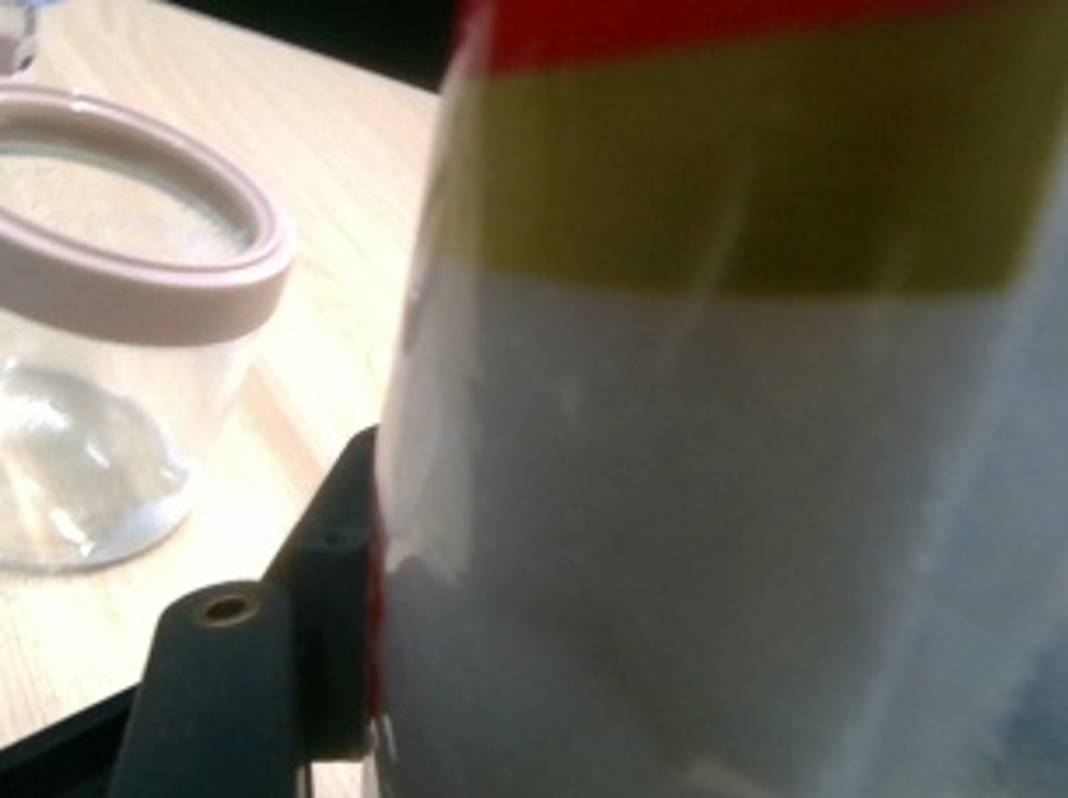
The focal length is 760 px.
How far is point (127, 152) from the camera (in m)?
0.191
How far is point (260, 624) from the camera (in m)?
0.066
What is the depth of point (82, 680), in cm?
17.4
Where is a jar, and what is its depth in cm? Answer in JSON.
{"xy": [82, 243], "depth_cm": 14.0}
